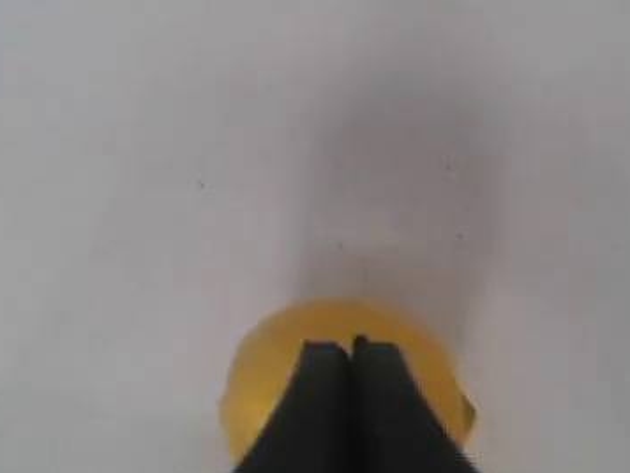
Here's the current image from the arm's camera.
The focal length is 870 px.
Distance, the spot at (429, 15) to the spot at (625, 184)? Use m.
0.092 metres
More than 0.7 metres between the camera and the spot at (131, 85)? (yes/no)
No
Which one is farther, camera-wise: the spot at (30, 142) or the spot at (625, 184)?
The spot at (30, 142)
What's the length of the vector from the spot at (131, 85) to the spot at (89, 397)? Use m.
0.113 metres
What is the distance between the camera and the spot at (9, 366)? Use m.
0.301 metres
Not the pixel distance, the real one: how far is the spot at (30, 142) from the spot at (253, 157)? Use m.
0.086 metres
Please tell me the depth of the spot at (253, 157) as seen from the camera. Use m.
0.304 metres
